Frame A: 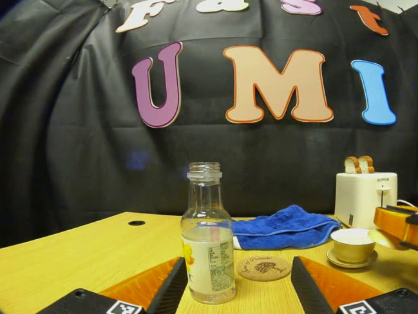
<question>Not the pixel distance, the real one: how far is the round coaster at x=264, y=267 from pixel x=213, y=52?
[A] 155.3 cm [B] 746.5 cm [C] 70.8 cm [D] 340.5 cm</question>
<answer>C</answer>
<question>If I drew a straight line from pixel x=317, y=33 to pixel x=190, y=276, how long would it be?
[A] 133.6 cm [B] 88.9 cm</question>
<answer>B</answer>
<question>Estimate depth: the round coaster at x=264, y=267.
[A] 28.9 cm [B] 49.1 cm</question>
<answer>A</answer>
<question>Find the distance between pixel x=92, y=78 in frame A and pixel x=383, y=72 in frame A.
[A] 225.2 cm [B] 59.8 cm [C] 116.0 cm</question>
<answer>C</answer>
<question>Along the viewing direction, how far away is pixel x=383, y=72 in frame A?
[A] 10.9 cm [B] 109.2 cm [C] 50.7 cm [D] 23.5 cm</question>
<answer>C</answer>
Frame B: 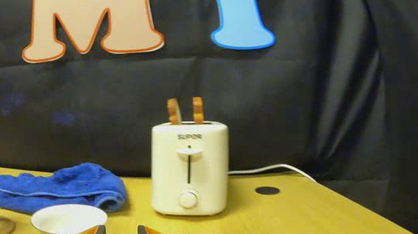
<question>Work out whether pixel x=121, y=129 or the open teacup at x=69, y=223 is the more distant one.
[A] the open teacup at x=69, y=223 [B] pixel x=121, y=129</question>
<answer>B</answer>
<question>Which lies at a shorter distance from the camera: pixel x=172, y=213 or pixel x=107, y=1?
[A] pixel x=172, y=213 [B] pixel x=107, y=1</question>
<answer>A</answer>
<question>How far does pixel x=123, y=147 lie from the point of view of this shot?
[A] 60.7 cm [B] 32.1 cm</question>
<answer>A</answer>
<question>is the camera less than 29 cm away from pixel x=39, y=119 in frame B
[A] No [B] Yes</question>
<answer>A</answer>
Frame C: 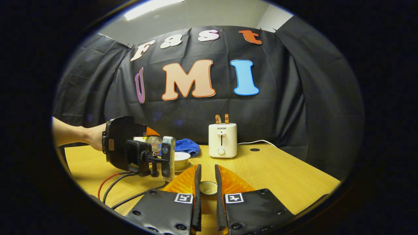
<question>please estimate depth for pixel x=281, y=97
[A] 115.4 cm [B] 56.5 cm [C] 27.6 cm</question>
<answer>B</answer>
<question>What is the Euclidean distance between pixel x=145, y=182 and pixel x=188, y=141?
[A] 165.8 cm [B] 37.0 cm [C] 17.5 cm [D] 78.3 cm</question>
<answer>B</answer>
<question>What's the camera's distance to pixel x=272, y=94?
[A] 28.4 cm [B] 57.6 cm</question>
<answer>B</answer>
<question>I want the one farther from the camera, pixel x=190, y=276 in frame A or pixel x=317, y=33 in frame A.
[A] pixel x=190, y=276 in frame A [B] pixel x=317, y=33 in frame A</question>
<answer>B</answer>
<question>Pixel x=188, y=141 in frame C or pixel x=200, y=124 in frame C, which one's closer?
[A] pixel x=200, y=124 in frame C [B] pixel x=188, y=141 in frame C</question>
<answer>B</answer>
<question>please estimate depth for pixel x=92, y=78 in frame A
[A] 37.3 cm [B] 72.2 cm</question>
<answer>B</answer>
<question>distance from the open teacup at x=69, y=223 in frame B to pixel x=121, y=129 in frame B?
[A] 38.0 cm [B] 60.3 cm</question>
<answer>A</answer>
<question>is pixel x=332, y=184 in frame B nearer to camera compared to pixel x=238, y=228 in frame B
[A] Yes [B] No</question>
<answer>B</answer>
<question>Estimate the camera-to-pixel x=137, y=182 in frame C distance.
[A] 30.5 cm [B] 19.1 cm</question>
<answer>B</answer>
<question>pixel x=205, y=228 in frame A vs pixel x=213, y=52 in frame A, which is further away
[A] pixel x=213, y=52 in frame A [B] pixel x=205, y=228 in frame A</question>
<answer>A</answer>
